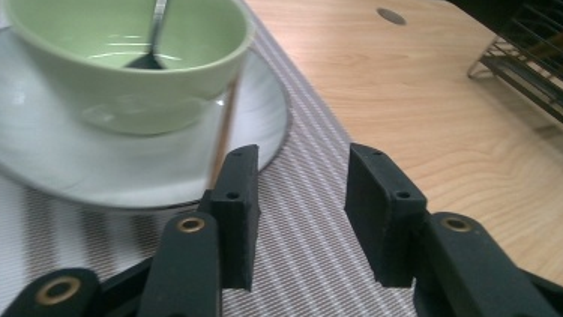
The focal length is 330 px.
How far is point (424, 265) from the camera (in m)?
0.07
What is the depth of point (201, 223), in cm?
7.0
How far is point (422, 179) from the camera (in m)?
0.26
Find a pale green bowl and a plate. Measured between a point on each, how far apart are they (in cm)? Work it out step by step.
Pale green bowl: at (78, 14), depth ≈ 19.4 cm
Plate: at (101, 169), depth ≈ 17.5 cm
Difference in the image plane ≈ 9.5 cm
Depth difference = 19.4 - 17.5 = 1.9 cm
Distance = sqrt(difference in the image plane^2 + depth difference^2) = sqrt(9.5^2 + 1.9^2) = 9.7 cm
